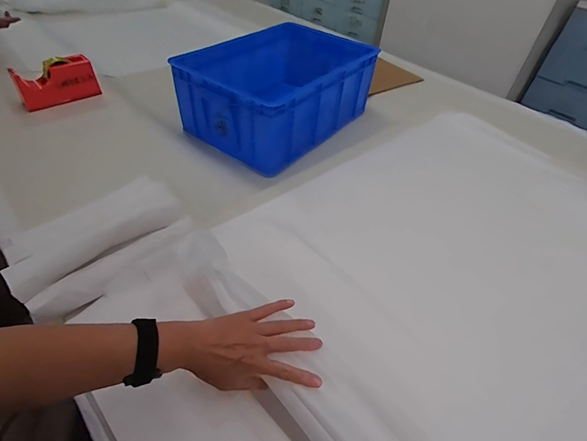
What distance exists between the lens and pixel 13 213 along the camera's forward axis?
40.72 inches

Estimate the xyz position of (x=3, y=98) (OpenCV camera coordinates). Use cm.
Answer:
(-78.0, -32.7, 94.3)

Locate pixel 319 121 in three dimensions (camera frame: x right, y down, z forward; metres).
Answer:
(0.070, -0.268, 0.951)

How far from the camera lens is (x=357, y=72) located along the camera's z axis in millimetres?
1008

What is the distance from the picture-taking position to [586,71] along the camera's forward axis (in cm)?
177.6

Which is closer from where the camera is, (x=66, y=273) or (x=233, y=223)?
(x=66, y=273)

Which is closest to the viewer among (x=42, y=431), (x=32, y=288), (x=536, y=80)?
(x=32, y=288)

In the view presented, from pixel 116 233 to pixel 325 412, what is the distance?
1.389ft

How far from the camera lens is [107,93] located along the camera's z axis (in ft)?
3.470

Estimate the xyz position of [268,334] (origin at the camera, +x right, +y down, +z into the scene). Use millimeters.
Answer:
(-33, 148, 457)

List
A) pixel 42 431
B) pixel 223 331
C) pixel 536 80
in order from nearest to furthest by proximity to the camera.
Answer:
pixel 223 331, pixel 42 431, pixel 536 80

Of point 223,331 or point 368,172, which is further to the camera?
point 368,172

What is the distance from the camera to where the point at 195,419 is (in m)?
0.449

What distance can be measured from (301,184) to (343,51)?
0.605 metres

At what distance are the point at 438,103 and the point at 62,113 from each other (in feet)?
4.490

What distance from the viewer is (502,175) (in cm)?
84.8

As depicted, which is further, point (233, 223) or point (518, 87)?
point (518, 87)

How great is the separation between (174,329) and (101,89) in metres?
0.921

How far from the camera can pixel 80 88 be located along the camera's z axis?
100.7 centimetres

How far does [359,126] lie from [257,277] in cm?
89.9

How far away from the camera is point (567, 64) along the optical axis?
1804 millimetres

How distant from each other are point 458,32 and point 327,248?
1.810 m

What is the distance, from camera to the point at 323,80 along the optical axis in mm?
875
